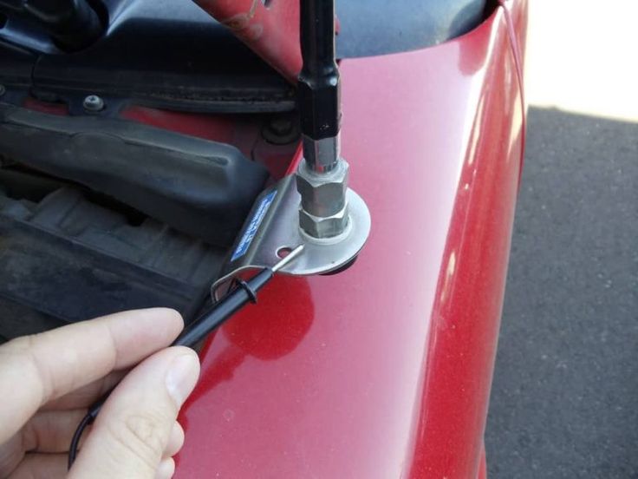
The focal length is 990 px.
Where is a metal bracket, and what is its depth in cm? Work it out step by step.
Position in the image: (288, 237)
Opposite edges: (232, 249), (369, 221)
Span in the image = sqrt((369 - 232)^2 + (249 - 221)^2) = 140 px
Real span ≈ 5.2 cm
Distance = focal length * real span / span in the image = 990 * 5.2 / 140 = 36.8 cm
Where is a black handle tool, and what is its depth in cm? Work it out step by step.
Position in the image: (200, 330)
Opposite edges: (68, 448), (301, 245)
Span in the image = sqrt((301 - 68)^2 + (448 - 245)^2) = 309 px
Real span ≈ 10.9 cm
Distance = focal length * real span / span in the image = 990 * 10.9 / 309 = 34.9 cm
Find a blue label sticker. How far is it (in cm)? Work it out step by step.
Position in the image: (253, 226)
Opposite edges: (234, 260), (273, 190)
Span in the image = sqrt((273 - 234)^2 + (260 - 190)^2) = 80 px
Real span ≈ 3.0 cm
Distance = focal length * real span / span in the image = 990 * 3.0 / 80 = 37.1 cm
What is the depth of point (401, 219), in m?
0.387
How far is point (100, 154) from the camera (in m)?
0.429
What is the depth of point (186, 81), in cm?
45.3
